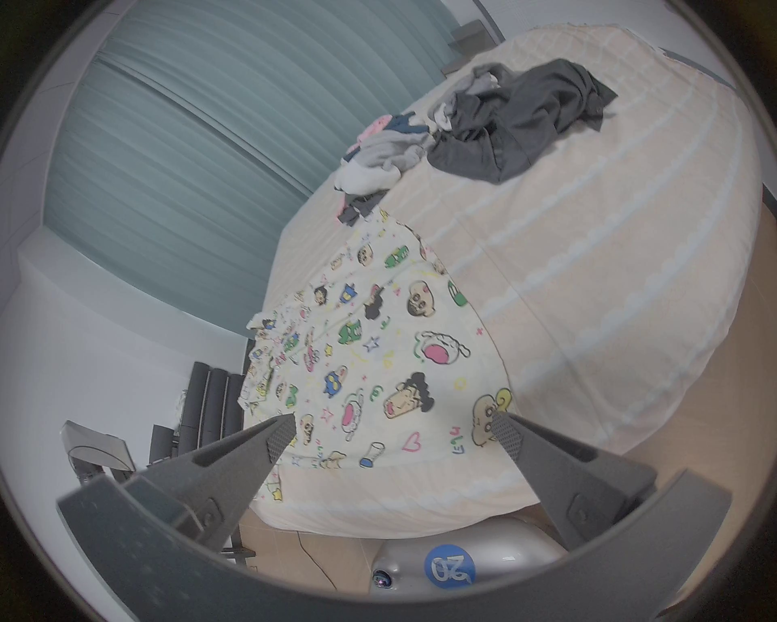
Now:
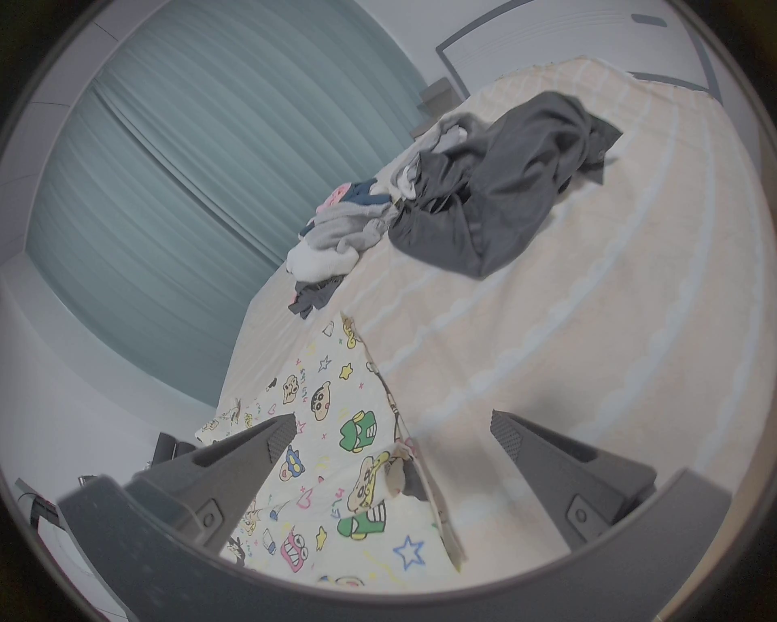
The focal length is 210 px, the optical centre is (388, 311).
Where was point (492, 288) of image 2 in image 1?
[507, 189]
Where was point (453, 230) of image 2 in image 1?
[481, 153]
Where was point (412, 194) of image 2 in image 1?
[447, 127]
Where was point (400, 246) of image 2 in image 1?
[437, 165]
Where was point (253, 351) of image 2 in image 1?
[297, 264]
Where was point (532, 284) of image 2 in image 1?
[533, 186]
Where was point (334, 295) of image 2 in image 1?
[379, 205]
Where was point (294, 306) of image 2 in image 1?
[341, 216]
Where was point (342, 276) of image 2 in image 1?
[386, 190]
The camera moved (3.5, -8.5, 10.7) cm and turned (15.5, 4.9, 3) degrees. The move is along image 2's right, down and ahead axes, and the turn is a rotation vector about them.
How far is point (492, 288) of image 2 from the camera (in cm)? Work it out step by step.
In image 1: (507, 189)
Lens distortion: too large to triangulate
Estimated depth: about 19.5 cm
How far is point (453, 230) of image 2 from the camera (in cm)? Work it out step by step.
In image 1: (481, 153)
Lens distortion: too large to triangulate
Estimated depth: about 27.4 cm
